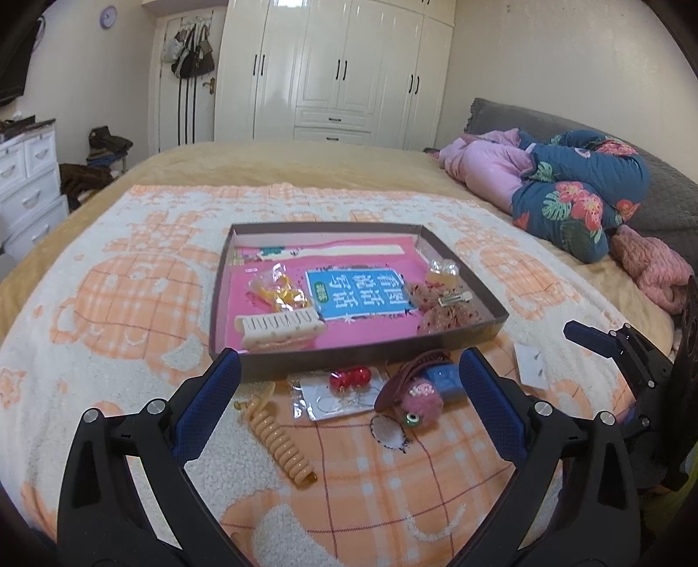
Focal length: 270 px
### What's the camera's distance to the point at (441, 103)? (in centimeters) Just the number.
241.2

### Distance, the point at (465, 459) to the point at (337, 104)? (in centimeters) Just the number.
278.0

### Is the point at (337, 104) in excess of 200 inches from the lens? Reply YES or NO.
NO

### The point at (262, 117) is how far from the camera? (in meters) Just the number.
2.130

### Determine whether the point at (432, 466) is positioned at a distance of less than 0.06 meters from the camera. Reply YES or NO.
NO

